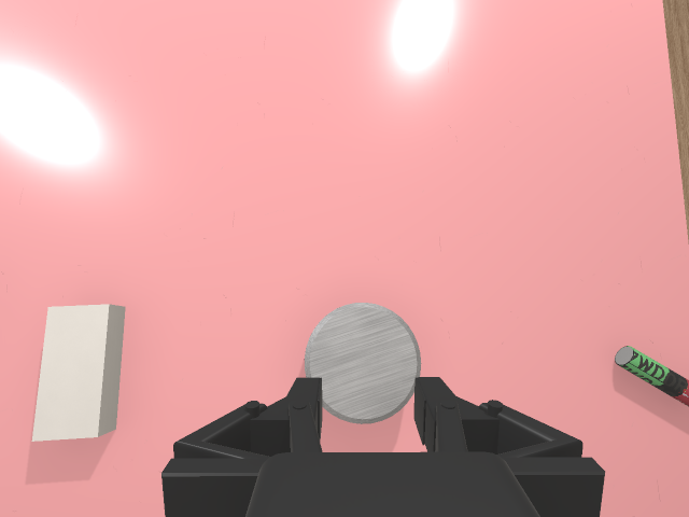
### In this picture, how far from the camera is the can at (363, 362) (cm)?
25.9 centimeters

### Measure the battery at (654, 373) to the can at (363, 362), straight line. (Unit: cm)
23.1 centimeters

### the depth at the battery at (654, 373) (cm)?
28.4 centimeters

### Which one is more distant from the lens: the block at (80, 372) or the spot at pixel (534, 262)?
The spot at pixel (534, 262)

### what is distance of the spot at pixel (438, 13) to the camera
(Unit: cm)
36.9 centimeters

### Is the spot at pixel (251, 283) nearer than 60 centimeters to the camera or not?
Yes

### Give the depth of the spot at pixel (559, 115) relative to the camera. (Unit: cm)
35.0 centimeters

